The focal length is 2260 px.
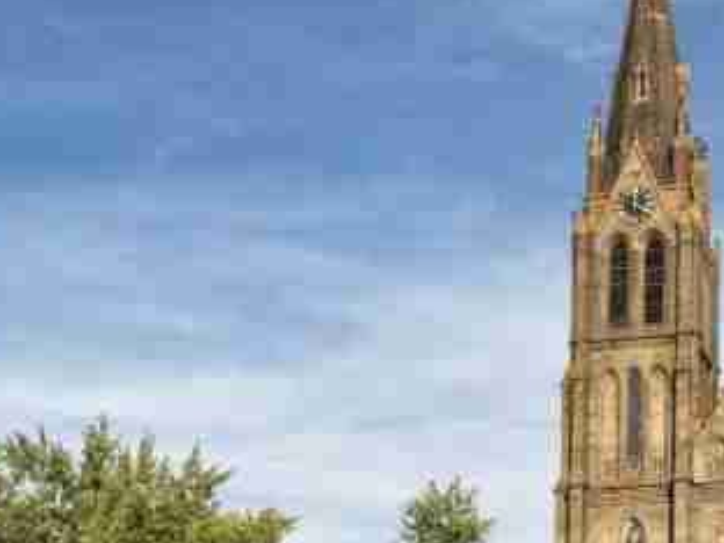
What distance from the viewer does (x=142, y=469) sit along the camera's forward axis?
4970cm

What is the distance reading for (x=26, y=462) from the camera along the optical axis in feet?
165

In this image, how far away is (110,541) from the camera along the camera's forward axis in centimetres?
4622

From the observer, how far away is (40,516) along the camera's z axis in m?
49.7

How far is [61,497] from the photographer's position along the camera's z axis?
165 feet

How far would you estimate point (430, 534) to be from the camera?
78147mm

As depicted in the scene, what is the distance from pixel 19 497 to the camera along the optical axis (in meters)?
50.0

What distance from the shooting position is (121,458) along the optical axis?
50.0 metres
